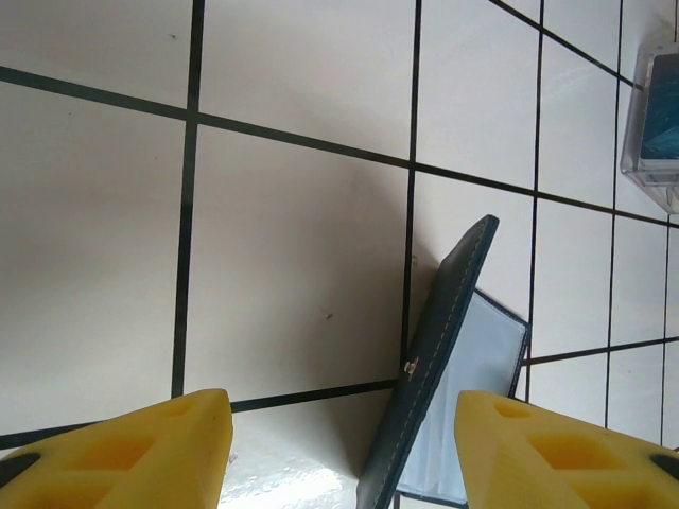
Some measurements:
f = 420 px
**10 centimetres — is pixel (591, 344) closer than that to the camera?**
Nope.

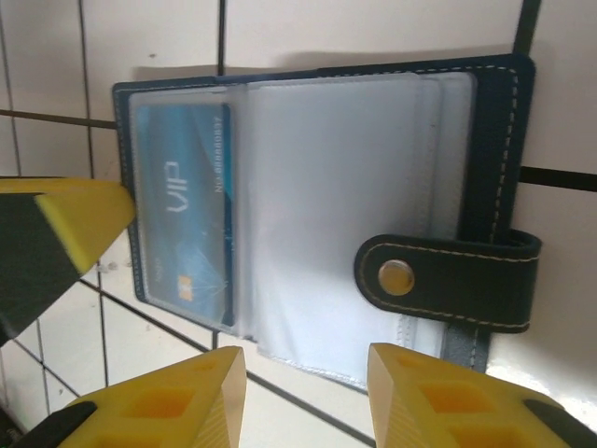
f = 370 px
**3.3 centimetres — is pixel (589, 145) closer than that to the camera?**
Nope.

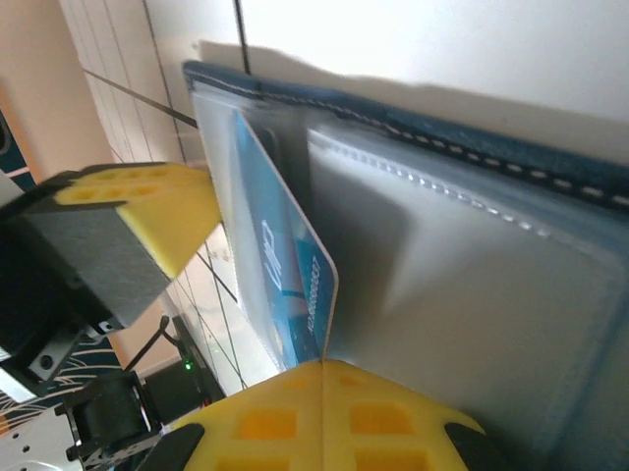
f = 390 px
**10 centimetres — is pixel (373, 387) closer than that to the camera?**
Yep.

